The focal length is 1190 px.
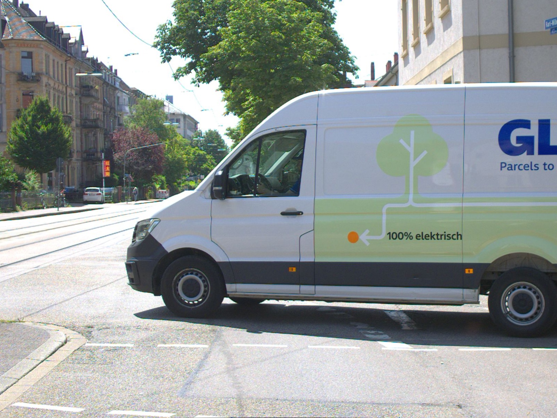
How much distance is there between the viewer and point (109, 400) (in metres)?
8.64

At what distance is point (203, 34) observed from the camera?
60285mm

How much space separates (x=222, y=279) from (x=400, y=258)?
6.60ft

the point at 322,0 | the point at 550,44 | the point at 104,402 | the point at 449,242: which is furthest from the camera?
the point at 322,0

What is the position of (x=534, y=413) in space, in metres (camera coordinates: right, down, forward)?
(1.77, 1.41, 8.29)

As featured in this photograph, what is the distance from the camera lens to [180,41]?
200ft

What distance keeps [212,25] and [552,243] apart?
50017 millimetres

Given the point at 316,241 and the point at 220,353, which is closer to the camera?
the point at 220,353

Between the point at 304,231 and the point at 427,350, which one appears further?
the point at 304,231

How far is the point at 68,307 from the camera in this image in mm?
14465

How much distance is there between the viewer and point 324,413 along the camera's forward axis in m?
8.17

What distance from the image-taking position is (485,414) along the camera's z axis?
8205 millimetres

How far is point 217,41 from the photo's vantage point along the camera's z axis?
62693mm

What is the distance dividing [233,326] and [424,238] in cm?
224

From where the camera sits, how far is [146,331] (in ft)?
40.1

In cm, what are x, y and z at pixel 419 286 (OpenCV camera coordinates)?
(145, 79, 1229)

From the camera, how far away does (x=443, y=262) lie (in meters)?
12.2

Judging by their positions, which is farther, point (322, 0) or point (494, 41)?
point (322, 0)

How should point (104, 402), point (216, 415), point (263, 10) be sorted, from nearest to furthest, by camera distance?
point (216, 415) → point (104, 402) → point (263, 10)

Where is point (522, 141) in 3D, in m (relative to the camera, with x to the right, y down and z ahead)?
(2.45, -0.67, 11.97)

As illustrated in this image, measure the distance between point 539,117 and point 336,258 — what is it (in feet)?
8.39

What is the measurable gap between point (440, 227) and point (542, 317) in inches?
53.1

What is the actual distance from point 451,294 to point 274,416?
4.52m
